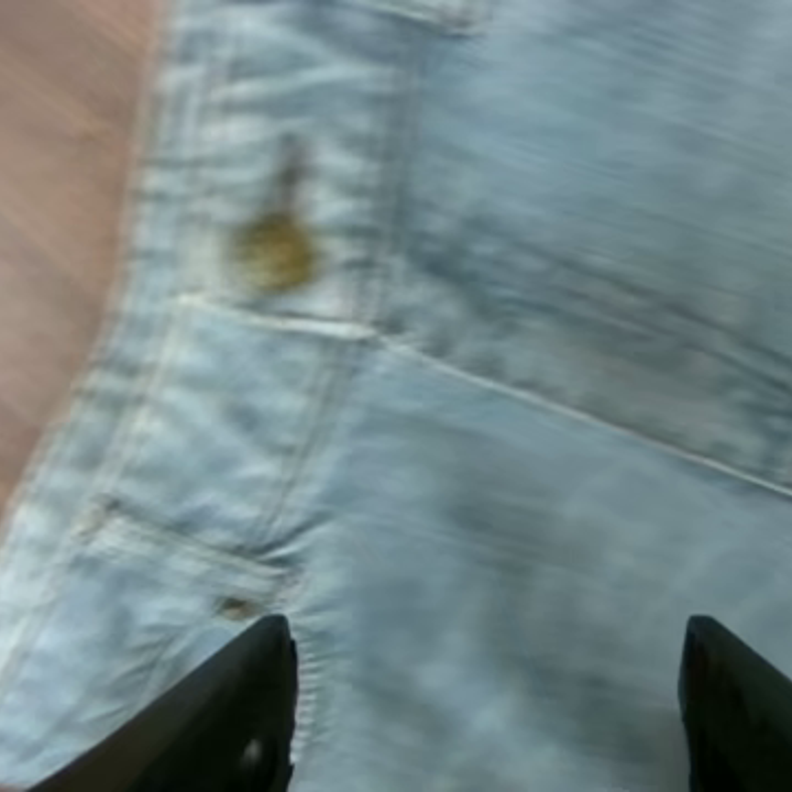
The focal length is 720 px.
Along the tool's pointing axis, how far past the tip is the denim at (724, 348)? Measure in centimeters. 11.8 cm
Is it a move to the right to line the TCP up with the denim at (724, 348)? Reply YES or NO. YES
